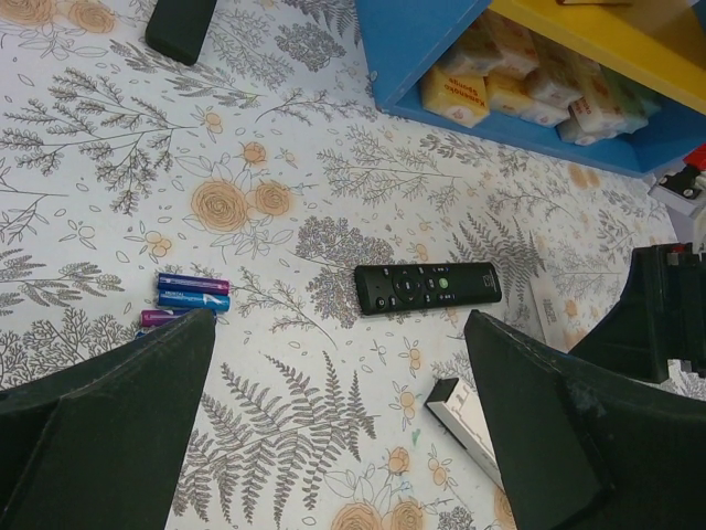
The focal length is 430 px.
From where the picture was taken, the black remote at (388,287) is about 13 in away.
